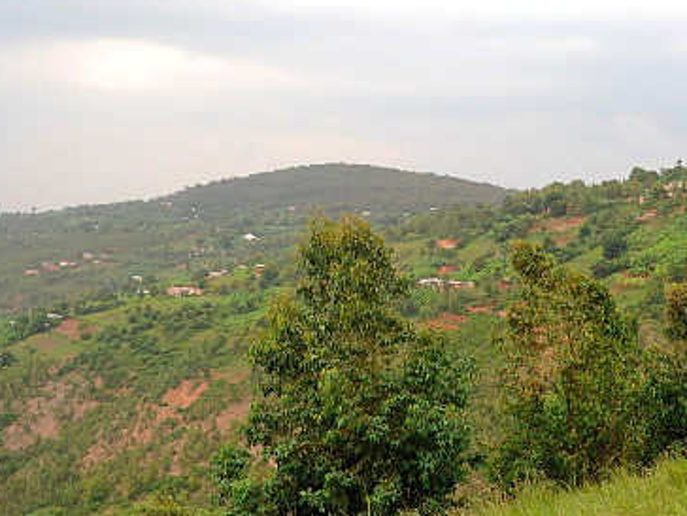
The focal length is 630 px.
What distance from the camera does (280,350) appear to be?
1275 centimetres

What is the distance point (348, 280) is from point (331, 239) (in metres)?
0.99

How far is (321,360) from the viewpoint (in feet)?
40.4

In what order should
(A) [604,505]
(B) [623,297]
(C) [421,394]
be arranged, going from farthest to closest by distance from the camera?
(B) [623,297] > (C) [421,394] > (A) [604,505]

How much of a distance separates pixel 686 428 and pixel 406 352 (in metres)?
7.79

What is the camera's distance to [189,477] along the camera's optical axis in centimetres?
5932

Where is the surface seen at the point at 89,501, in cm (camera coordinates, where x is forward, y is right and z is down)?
(7161, -2568, 2572)

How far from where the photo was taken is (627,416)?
13.2 metres

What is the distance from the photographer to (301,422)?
12.3 metres

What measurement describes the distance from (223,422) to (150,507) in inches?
1922

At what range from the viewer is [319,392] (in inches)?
464

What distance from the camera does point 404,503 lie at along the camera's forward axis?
11957 mm

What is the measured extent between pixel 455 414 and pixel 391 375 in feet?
5.04

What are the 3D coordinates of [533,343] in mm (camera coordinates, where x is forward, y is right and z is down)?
(13925, 4402, 1976)

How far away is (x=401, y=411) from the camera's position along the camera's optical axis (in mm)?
12064

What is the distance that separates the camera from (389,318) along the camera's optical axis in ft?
43.0

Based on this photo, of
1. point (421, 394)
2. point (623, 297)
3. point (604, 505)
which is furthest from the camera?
point (623, 297)

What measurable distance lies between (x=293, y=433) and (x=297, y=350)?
161 cm

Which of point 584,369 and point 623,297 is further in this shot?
point 623,297

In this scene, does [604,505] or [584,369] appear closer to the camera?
[604,505]

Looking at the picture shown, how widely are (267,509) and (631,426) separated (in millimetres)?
7818

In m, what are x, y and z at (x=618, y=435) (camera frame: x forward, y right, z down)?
(12.99, 6.04, 3.91)
